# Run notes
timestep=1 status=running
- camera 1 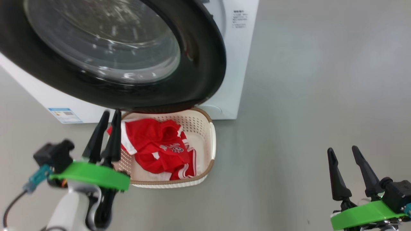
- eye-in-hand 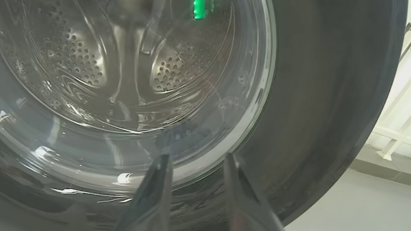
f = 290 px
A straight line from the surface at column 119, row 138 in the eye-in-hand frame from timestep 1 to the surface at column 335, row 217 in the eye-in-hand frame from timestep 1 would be 105.3 centimeters long.
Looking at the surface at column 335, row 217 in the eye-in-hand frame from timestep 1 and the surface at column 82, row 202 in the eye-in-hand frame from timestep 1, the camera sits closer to the surface at column 82, row 202 in the eye-in-hand frame from timestep 1.
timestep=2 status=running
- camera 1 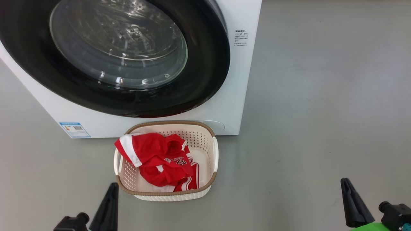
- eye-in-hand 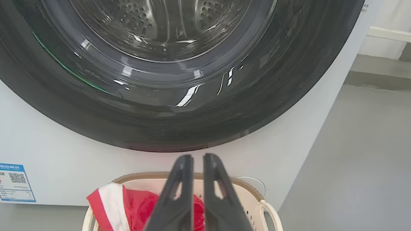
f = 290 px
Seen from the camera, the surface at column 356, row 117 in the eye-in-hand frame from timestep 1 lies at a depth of 28.1 centimeters.
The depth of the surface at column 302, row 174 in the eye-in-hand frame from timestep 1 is 31.7 centimeters.
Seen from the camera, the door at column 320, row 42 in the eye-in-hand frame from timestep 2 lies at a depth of 37.7 centimeters.
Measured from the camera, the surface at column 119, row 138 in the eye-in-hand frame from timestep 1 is 37.1 centimeters away.
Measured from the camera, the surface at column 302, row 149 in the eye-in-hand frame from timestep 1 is 31.8 centimeters away.
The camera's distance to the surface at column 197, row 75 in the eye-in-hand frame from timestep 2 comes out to 45.5 centimeters.
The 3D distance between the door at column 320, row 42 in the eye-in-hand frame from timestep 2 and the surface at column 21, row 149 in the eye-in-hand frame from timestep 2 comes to 51.6 centimeters.
